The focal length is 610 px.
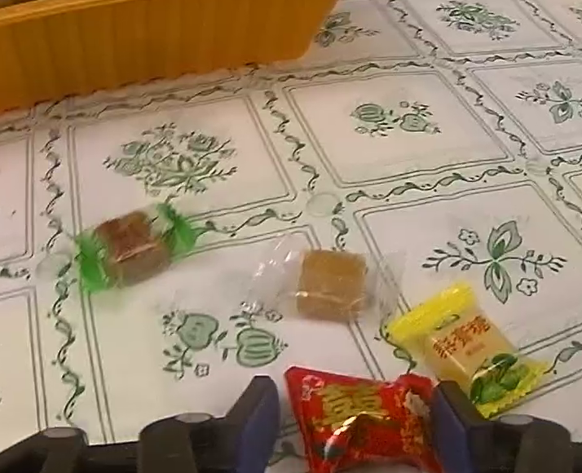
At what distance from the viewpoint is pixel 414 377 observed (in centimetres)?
16.9

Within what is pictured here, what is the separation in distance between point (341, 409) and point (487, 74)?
22.0 centimetres

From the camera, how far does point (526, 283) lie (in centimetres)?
20.6

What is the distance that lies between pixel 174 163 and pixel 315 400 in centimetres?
12.6

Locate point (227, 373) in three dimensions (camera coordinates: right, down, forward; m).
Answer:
(-0.020, 0.041, 0.179)

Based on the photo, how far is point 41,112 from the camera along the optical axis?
26.5 cm

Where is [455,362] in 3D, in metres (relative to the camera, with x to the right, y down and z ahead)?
(0.048, 0.037, 0.172)

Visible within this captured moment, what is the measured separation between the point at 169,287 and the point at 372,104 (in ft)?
0.44

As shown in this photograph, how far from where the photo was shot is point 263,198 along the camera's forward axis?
9.07 inches

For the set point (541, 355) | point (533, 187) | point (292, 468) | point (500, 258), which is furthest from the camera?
point (533, 187)

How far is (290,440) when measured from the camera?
0.16 m

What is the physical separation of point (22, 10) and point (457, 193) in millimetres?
188

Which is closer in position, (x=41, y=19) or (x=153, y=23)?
(x=41, y=19)

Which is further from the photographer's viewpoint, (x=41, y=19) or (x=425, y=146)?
(x=425, y=146)

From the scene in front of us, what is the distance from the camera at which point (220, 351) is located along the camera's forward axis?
184mm

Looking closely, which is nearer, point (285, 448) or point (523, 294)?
point (285, 448)

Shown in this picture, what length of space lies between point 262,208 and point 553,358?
0.383ft

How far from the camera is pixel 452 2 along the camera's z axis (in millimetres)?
362

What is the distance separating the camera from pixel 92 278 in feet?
0.62

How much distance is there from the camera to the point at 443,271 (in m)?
0.21

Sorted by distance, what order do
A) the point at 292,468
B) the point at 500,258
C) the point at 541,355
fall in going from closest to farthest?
the point at 292,468, the point at 541,355, the point at 500,258

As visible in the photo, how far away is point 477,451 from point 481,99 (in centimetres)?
22.7

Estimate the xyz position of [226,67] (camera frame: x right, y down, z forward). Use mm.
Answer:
(-33, -83, 290)
